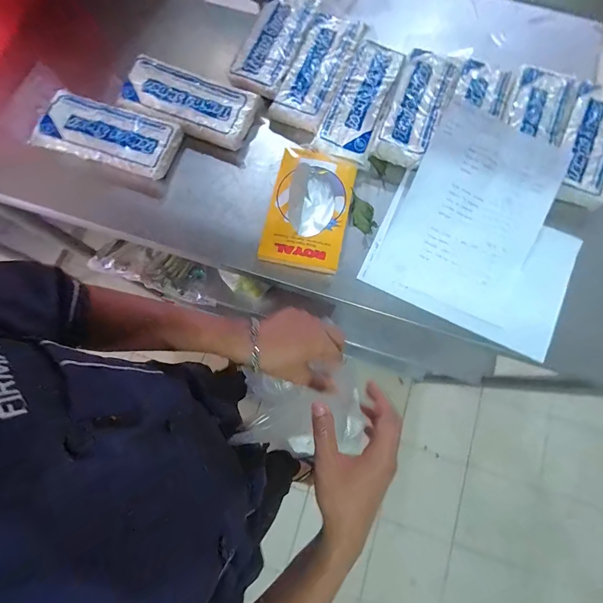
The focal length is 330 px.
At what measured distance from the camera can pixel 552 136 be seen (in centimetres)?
52.2

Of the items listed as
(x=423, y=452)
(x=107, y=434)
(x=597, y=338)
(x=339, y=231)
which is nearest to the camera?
(x=107, y=434)

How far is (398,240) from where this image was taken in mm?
524

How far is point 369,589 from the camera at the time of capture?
4.138ft

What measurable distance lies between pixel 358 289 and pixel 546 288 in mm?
281

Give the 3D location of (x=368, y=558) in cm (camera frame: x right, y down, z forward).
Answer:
(26.0, 100.3, 129.5)

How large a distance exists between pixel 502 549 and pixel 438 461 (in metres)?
0.426

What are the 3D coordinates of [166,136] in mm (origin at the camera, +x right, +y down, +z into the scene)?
(-213, -261, 524)

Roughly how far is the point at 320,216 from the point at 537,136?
36.7 cm

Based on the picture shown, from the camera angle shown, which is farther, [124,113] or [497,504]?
[497,504]

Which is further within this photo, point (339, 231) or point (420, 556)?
point (420, 556)

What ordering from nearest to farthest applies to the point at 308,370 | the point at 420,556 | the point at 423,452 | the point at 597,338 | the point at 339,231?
the point at 308,370 < the point at 339,231 < the point at 597,338 < the point at 420,556 < the point at 423,452

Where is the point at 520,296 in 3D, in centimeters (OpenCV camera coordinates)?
(32.8, -0.7, 49.7)

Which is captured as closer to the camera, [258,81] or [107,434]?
[107,434]

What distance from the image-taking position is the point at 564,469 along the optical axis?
1.333 m

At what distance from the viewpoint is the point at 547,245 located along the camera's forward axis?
505 mm

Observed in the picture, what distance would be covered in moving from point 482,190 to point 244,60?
1.443 feet

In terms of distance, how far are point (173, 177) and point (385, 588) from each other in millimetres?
1563

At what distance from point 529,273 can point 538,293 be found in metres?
0.033

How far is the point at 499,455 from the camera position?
1486mm

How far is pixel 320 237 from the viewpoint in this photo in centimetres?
49.3

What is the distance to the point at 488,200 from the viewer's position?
510mm

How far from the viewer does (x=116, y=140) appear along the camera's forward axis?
520mm
